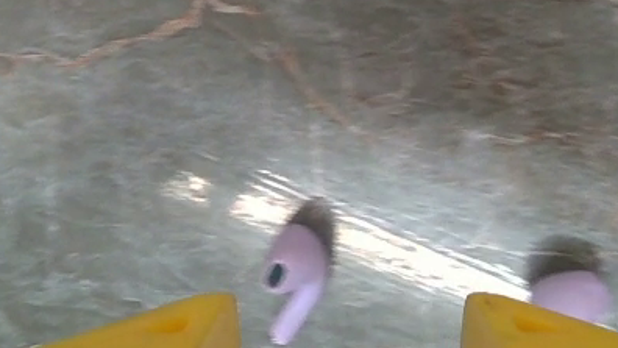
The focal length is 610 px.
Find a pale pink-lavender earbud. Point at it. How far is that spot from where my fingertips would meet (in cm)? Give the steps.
Where the fingertips would meet: at (350, 319), depth ≈ 9.3 cm
Pale pink-lavender earbud: at (301, 255), depth ≈ 13.5 cm
Forward = object depth − fingertip depth = 13.5 − 9.3 = 4.2 cm
Right of the fingertips ≈ -1.1 cm
Down from the fingertips ≈ 0.1 cm
Distance = √(forward² + right² + down²) = √(4.2² + (-1.1)² + 0.1²) = 4.3 cm
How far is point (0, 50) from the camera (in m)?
0.150
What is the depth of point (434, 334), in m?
0.143
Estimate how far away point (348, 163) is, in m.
0.137
